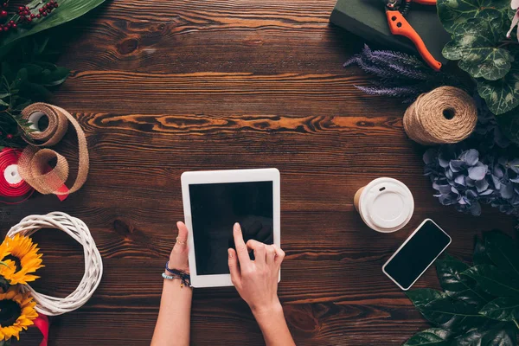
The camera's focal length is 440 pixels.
Query: Give an estimate of the overall length of the ribbon spool located at (43,156). Roughly is fine.
Result: ~172 mm
Query: Jaw opening for the ribbon spool located at (43,156)? Roughly is fine.
Result: ~118 mm
Query: From where this photo was taken, how far away is the ribbon spool located at (43,156)? Roughly is fine.
Result: ~794 mm
Query: How wide must the gripper open to fit around the smartphone? Roughly is fine.
Result: ~66 mm
Query: For my lab report, what is the width of the white wicker wreath? Roughly is fine.
Result: ~182 mm
Query: How far should the jaws open to grab the disposable coffee cup? Roughly is fine.
Result: ~96 mm
